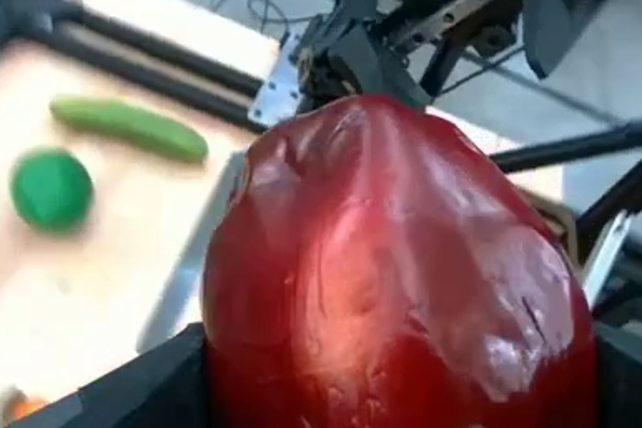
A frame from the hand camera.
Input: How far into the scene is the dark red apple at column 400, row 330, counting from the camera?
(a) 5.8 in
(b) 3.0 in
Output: (b)
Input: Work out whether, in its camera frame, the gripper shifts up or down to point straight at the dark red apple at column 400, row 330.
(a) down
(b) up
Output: (b)
